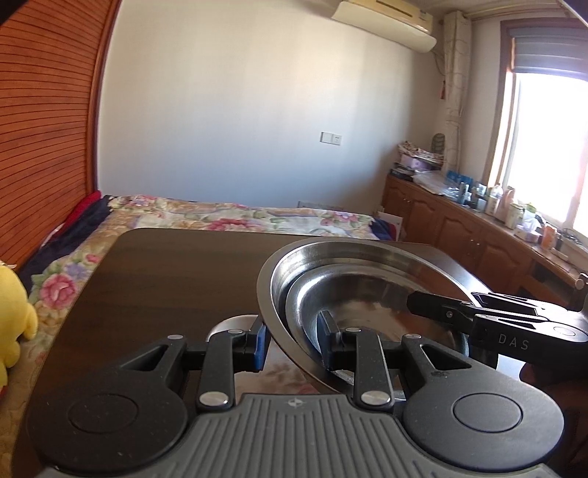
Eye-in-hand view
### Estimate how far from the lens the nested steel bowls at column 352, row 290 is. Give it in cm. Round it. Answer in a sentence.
The distance between the lens and the nested steel bowls at column 352, row 290 is 21 centimeters.

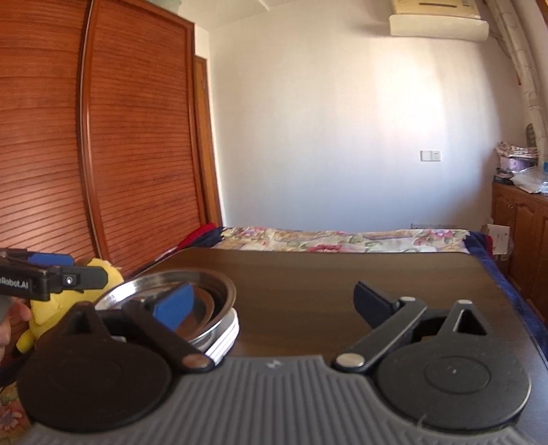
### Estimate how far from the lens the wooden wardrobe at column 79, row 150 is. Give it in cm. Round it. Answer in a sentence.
The distance between the lens and the wooden wardrobe at column 79, row 150 is 75 centimeters.

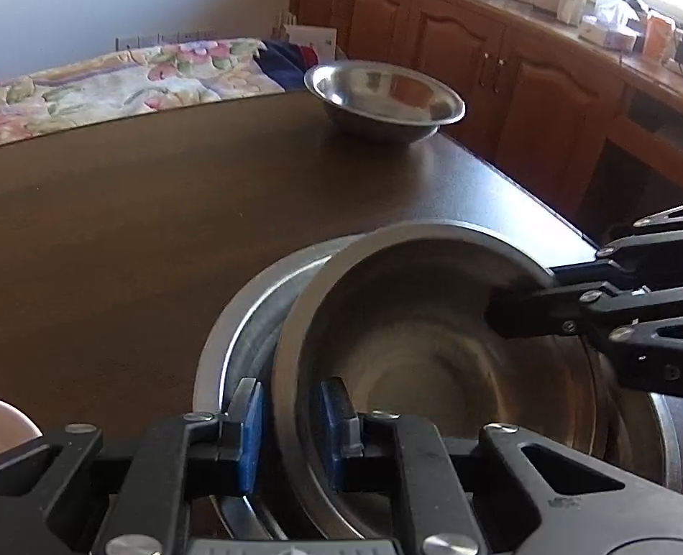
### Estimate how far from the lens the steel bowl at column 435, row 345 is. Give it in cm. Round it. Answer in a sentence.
The distance between the lens and the steel bowl at column 435, row 345 is 20 centimeters.

